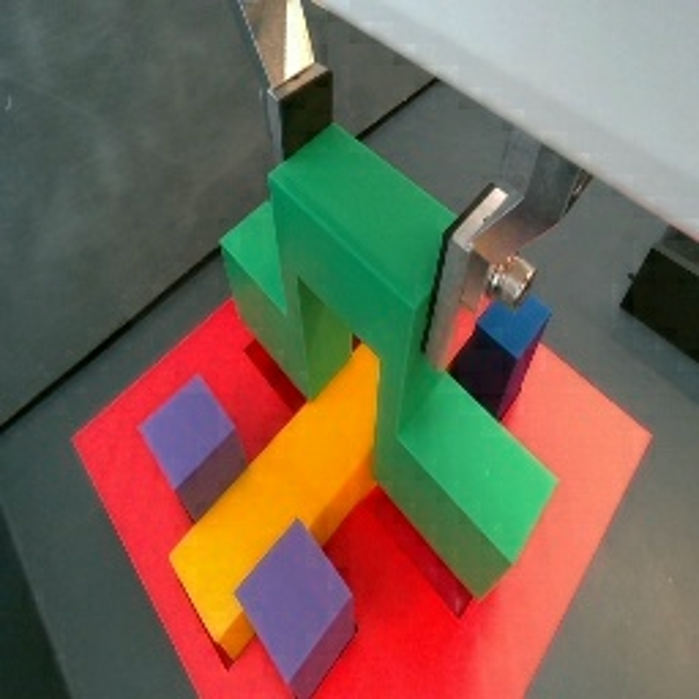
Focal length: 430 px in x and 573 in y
**Question:** Give me the range from the camera to pixel (348, 408). A rough figure will do. Reply in plain English.
**Answer:** The range from the camera to pixel (348, 408) is 21 cm.

**Question:** how far away is pixel (397, 350) from the camera in this shot
A rough figure will do. Reply in plain English.
**Answer:** Pixel (397, 350) is at a depth of 13 cm.

**Question:** What distance is pixel (460, 192) from the camera at? A rough figure will do. Reply in plain English.
**Answer:** The range from the camera to pixel (460, 192) is 41 cm.

**Question:** How far back from the lens is pixel (427, 356)? A rough figure will do. Reply in plain English.
**Answer:** Relative to the camera, pixel (427, 356) sits at a depth of 14 cm.

